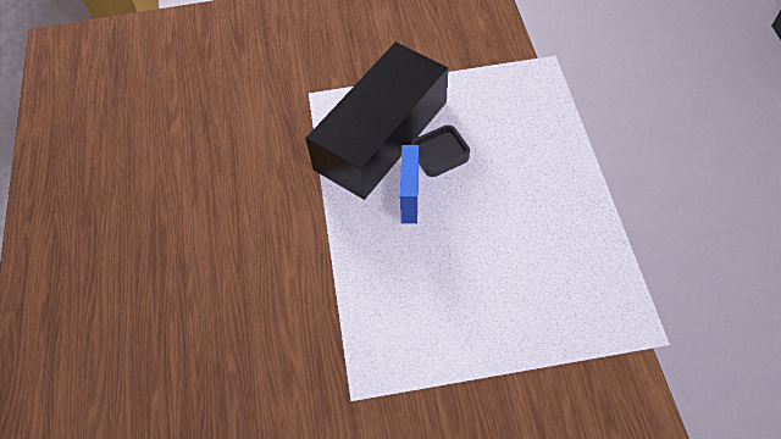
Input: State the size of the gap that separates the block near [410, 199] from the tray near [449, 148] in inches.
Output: 0.4 inches
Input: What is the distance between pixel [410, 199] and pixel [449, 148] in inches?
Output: 6.4 inches
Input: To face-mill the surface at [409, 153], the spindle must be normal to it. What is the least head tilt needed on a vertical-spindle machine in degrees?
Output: 0°
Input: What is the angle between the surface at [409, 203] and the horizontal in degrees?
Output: 89°
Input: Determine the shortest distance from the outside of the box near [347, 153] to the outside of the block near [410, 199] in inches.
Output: 0.9 inches
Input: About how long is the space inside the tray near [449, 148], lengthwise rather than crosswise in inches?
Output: 2.7 inches
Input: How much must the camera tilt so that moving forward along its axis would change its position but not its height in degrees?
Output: 59°
